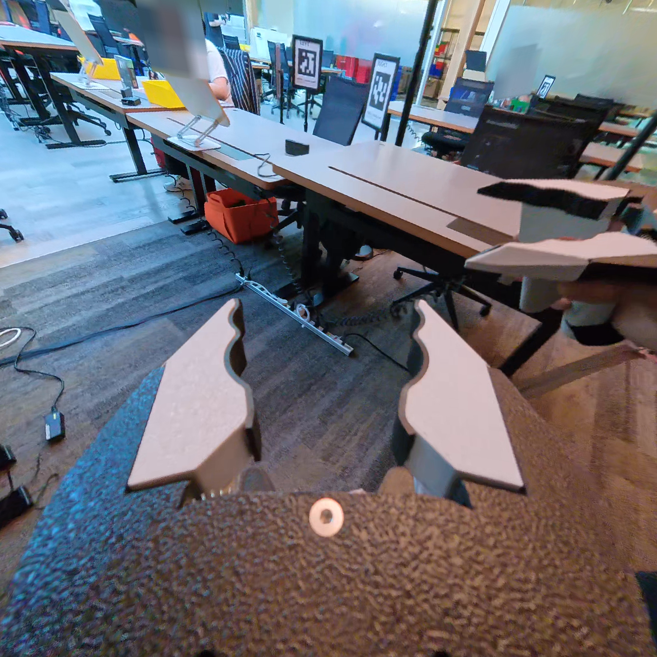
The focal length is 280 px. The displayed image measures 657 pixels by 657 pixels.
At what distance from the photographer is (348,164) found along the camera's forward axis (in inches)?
45.06

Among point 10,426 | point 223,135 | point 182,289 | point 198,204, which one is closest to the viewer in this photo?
point 10,426

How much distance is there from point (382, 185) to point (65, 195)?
2820mm

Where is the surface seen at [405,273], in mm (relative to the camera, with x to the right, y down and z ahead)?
(578, -410, 2073)

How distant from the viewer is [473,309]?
1851 mm

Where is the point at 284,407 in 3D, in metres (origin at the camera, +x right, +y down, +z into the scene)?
(-0.198, 0.351, 1.231)

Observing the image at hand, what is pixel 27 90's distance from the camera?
326.3 cm

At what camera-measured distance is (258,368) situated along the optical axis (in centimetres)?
135.7

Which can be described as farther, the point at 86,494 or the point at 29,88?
the point at 29,88

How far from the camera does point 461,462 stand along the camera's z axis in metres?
0.063

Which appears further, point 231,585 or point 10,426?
point 10,426

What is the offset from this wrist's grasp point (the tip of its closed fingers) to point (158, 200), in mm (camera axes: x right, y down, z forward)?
(-1513, -1125, 2298)

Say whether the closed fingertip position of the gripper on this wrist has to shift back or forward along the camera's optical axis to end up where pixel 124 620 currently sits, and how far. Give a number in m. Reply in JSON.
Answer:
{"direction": "back", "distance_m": 0.114}

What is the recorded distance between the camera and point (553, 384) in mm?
1478

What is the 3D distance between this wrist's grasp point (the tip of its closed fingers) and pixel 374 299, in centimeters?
170.5

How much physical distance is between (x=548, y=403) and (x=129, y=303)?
2295mm

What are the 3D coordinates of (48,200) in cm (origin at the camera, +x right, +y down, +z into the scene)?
(-226.4, -103.4, 223.1)

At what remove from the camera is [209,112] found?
128.6cm

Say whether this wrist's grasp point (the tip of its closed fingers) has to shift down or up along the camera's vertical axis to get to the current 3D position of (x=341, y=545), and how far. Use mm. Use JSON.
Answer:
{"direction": "down", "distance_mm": 51}

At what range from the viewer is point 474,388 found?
0.270ft

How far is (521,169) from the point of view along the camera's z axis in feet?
4.547

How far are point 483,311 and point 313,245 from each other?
117.6 centimetres

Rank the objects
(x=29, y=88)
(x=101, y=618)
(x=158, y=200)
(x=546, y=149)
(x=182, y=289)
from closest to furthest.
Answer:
1. (x=101, y=618)
2. (x=546, y=149)
3. (x=182, y=289)
4. (x=158, y=200)
5. (x=29, y=88)

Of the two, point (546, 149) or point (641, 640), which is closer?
point (641, 640)

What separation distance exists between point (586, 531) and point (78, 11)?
8698 millimetres

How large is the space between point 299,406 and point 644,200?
1.187 meters

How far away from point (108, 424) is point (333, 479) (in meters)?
1.120
